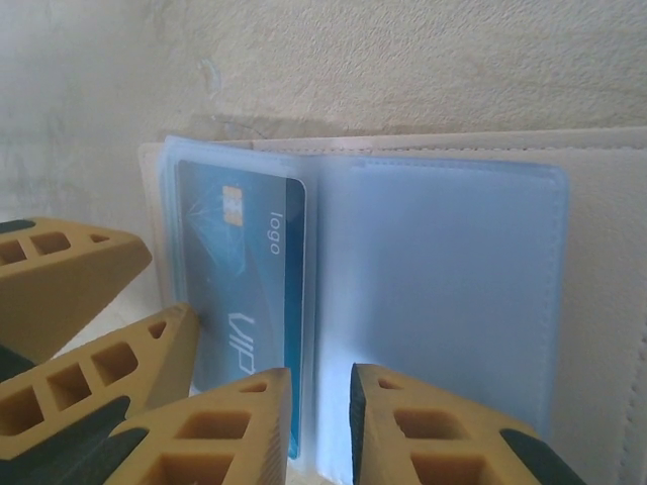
Of the spot at pixel (x=298, y=450) and the spot at pixel (x=611, y=412), the one with the larger depth is the spot at pixel (x=298, y=450).
Comparing the card holder at (x=596, y=304) with the spot at pixel (x=267, y=147), the nearer to the camera is the card holder at (x=596, y=304).
Comparing the spot at pixel (x=173, y=432) with the spot at pixel (x=344, y=330), the object at greater depth is the spot at pixel (x=344, y=330).
Seen from the camera, the spot at pixel (x=131, y=253) lies at a depth of fifteen centimetres.
